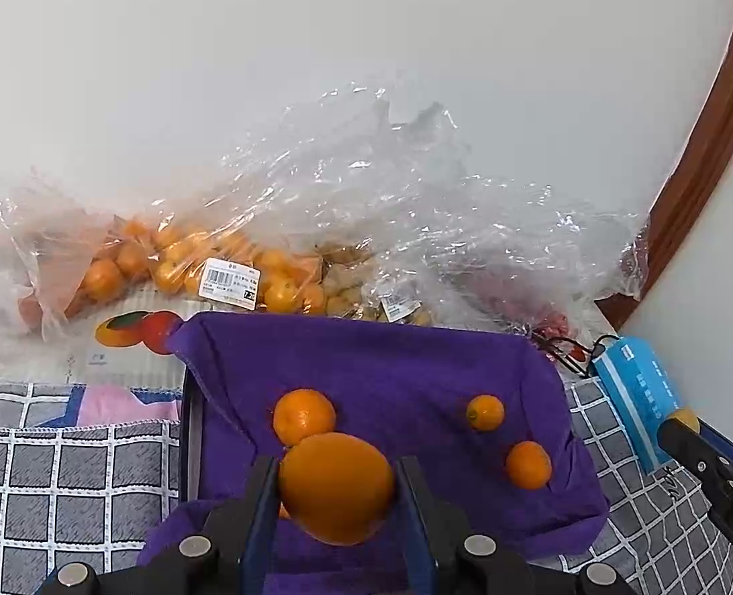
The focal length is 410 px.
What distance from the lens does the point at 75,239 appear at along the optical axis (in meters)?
0.27

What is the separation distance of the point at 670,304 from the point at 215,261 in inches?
27.33

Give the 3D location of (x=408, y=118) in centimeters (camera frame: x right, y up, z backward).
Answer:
(4.5, 18.9, -40.5)

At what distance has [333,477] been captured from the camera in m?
0.10

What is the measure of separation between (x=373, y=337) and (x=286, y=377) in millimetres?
83

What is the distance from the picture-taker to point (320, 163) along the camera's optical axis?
1.164 feet

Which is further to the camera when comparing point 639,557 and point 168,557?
point 639,557

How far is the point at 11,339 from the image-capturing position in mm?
261

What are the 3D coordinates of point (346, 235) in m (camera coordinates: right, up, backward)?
(-0.018, 0.060, -0.396)

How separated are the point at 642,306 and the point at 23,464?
0.86 m

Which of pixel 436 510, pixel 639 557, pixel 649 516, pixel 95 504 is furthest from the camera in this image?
pixel 649 516

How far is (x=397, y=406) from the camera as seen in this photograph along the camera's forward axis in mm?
334

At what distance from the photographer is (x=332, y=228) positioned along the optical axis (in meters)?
0.39

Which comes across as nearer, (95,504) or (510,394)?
(95,504)

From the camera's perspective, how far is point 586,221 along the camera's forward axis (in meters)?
0.29

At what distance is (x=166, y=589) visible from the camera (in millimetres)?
53

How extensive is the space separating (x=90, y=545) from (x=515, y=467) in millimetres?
317

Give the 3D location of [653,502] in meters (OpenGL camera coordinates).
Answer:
(0.319, -0.203, -0.329)

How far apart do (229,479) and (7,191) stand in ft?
0.81

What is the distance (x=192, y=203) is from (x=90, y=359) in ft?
0.52

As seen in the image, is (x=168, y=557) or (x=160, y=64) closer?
(x=168, y=557)

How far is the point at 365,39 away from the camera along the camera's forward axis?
13.37 inches

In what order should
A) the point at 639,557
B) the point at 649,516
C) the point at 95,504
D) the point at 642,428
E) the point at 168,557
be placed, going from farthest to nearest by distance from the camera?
the point at 642,428 > the point at 649,516 > the point at 639,557 > the point at 95,504 > the point at 168,557
